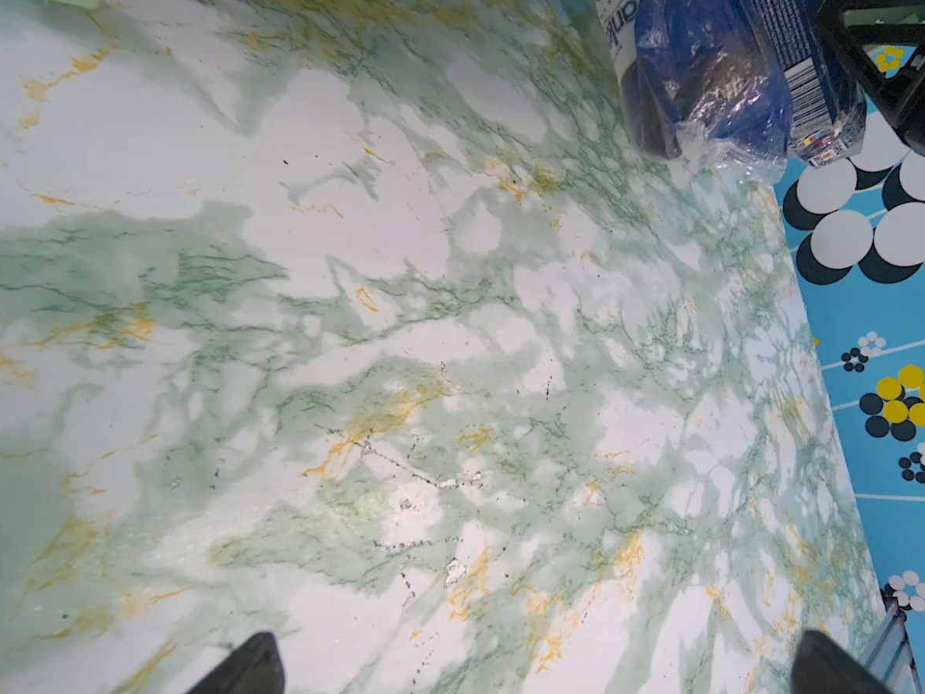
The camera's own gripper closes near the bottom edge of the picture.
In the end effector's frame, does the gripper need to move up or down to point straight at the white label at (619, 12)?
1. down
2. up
2
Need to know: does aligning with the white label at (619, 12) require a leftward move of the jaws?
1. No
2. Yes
1
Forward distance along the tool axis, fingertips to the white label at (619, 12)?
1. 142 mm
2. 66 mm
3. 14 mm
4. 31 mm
1
